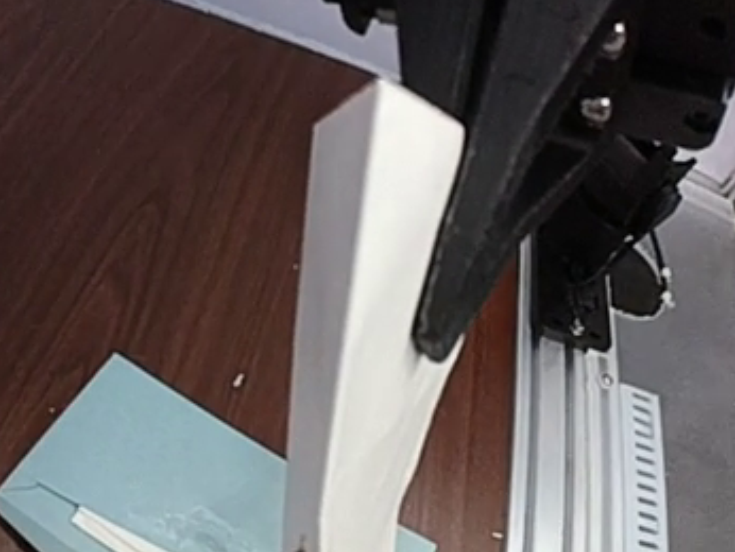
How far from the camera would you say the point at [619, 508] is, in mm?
455 mm.
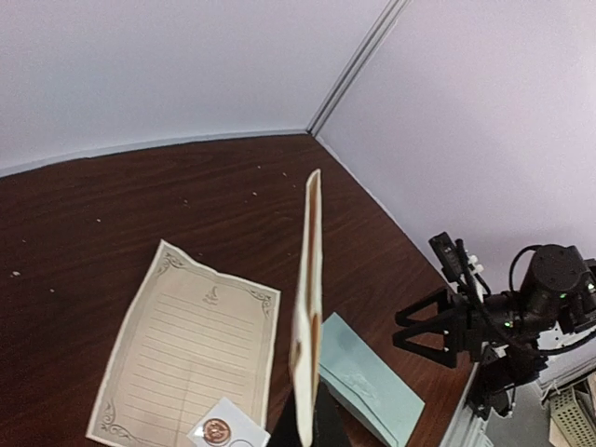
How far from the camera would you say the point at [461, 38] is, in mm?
575 mm.
